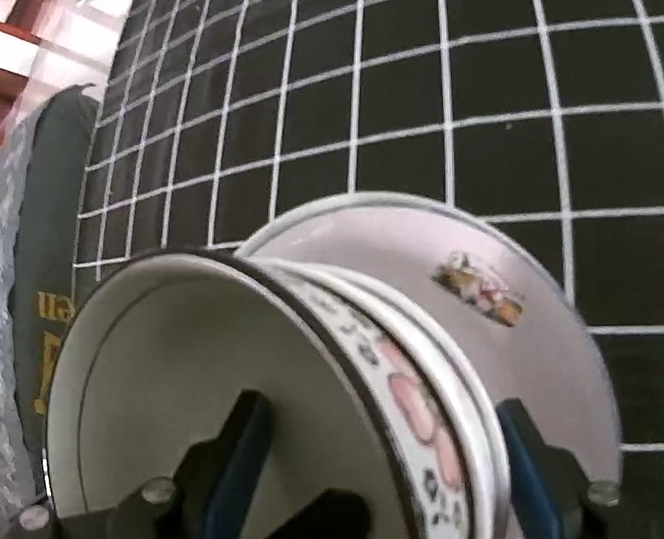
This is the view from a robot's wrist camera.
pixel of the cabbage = Cabbage not visible
